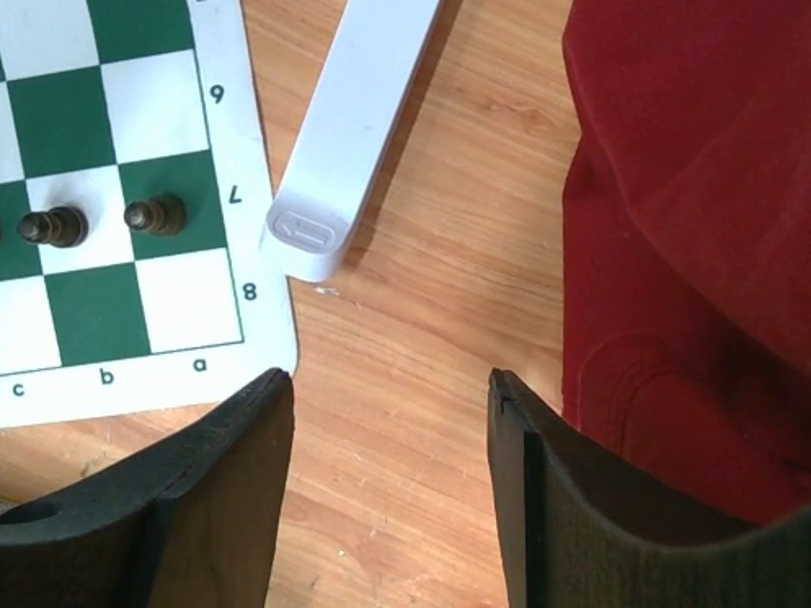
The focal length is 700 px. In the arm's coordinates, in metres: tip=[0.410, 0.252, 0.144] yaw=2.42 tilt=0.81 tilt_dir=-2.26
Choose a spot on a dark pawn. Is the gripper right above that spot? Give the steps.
Dark pawn: pixel (49, 227)
Where the gripper would land: (413, 329)
Error right in the picture ≈ -0.127 m
Error up in the picture ≈ 0.039 m
Picture right, in the arm's axes = (cos(yaw), sin(yaw)) = (cos(2.42), sin(2.42)) = (-0.751, 0.661)
Picture up, in the arm's axes = (-sin(yaw), cos(yaw)) = (-0.661, -0.751)
Move = error right × picture right + error up × picture up = -0.127 × (-0.751, 0.661) + 0.039 × (-0.661, -0.751) = (0.070, -0.113) m
New position = tip + move = (0.410, 0.252) + (0.070, -0.113) = (0.480, 0.139) m
Distance to move = √(0.070² + (-0.113)²) = 0.133 m
Lined up (within 0.02 m)? 0.133 ≥ 0.02, so no
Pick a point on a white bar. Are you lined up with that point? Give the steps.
White bar: pixel (328, 165)
Where the gripper would land: (413, 329)
Error right in the picture ≈ -0.028 m
Error up in the picture ≈ 0.059 m
Picture right, in the arm's axes = (cos(yaw), sin(yaw)) = (cos(2.42), sin(2.42)) = (-0.751, 0.661)
Picture up, in the arm's axes = (-sin(yaw), cos(yaw)) = (-0.661, -0.751)
Move = error right × picture right + error up × picture up = -0.028 × (-0.751, 0.661) + 0.059 × (-0.661, -0.751) = (-0.018, -0.063) m
New position = tip + move = (0.410, 0.252) + (-0.018, -0.063) = (0.392, 0.189) m
Distance to move = √((-0.018)² + (-0.063)²) = 0.066 m
Lined up (within 0.02 m)? 0.066 ≥ 0.02, so no
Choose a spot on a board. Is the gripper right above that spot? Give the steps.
Board: pixel (49, 88)
Where the gripper would land: (413, 329)
Error right in the picture ≈ -0.136 m
Error up in the picture ≈ 0.091 m
Picture right, in the arm's axes = (cos(yaw), sin(yaw)) = (cos(2.42), sin(2.42)) = (-0.751, 0.661)
Picture up, in the arm's axes = (-sin(yaw), cos(yaw)) = (-0.661, -0.751)
Move = error right × picture right + error up × picture up = -0.136 × (-0.751, 0.661) + 0.091 × (-0.661, -0.751) = (0.042, -0.158) m
New position = tip + move = (0.410, 0.252) + (0.042, -0.158) = (0.452, 0.094) m
Distance to move = √(0.042² + (-0.158)²) = 0.163 m
Lined up (within 0.02 m)? 0.163 ≥ 0.02, so no
